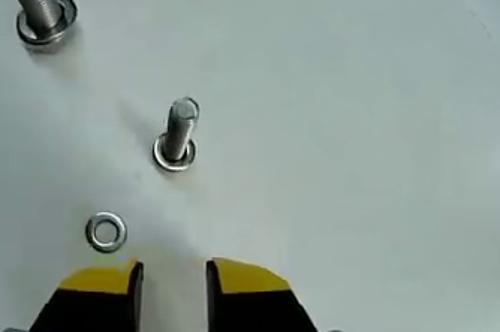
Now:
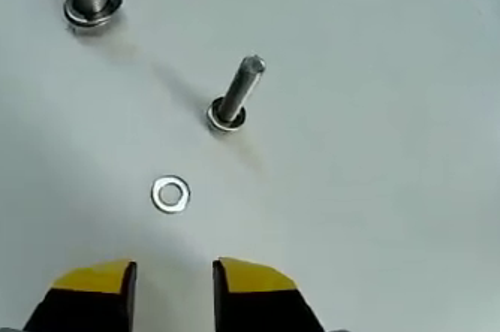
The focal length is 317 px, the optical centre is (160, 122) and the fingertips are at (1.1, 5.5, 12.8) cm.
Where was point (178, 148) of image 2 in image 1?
[120, 184]
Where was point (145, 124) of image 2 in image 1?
[87, 155]
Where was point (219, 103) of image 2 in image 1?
[163, 143]
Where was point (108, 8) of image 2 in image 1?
[62, 22]
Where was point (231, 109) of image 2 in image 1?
[176, 149]
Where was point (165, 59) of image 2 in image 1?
[115, 82]
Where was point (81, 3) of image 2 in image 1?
[33, 18]
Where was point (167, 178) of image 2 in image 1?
[103, 216]
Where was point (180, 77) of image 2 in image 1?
[129, 103]
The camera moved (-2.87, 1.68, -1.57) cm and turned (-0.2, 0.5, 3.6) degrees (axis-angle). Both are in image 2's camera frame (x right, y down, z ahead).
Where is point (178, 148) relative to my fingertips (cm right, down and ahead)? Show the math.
Match in image 1: (120, 184)
Lens distortion: small
With the camera's turn undone = (120, 184) rotated by (0.2, -0.5, -3.6) degrees = (121, 185)
Disparity in x = 121 - 178 = -57 px
Pixels from centre = 121 - 160 = -39 px
Depth = (focal length · move right - pixels from centre · move ahead) / disparity = (317 · (-2.87) - (-39) · (-1.57)) / (-57) = (-909.79 - 61.23) / (-57) = -971.02 / (-57) = 17.0 cm
Right of the camera = (x - centre x) · depth / focal length = (178 - 160) · 17.0 / 317 = 1.0 cm
Down from the camera = (y - centre y) · depth / focal length = (148 - 122) · 17.0 / 317 = 1.4 cm
From the fingertips = (right, down, depth) - fingertips = (1.0, 1.4, 17.0) - (1.1, 5.5, 12.8) = (-0.1, -4.1, 4.2) cm
Between the fingers? no
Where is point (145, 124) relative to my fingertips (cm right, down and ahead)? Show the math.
Match in image 1: (87, 155)
Lens distortion: small
With the camera's turn undone = (87, 155) rotated by (0.2, -0.5, -3.6) degrees = (86, 159)
Disparity in x = 86 - 145 = -59 px
Pixels from centre = 86 - 160 = -74 px
Depth = (focal length · move right - pixels from centre · move ahead) / disparity = (317 · (-2.87) - (-74) · (-1.57)) / (-59) = (-909.79 - 116.18) / (-59) = -1025.97 / (-59) = 17.4 cm
Right of the camera = (x - centre x) · depth / focal length = (145 - 160) · 17.4 / 317 = -0.8 cm
Down from the camera = (y - centre y) · depth / focal length = (124 - 122) · 17.4 / 317 = 0.1 cm
From the fingertips = (right, down, depth) - fingertips = (-0.8, 0.1, 17.4) - (1.1, 5.5, 12.8) = (-1.9, -5.4, 4.6) cm
Between the fingers? no
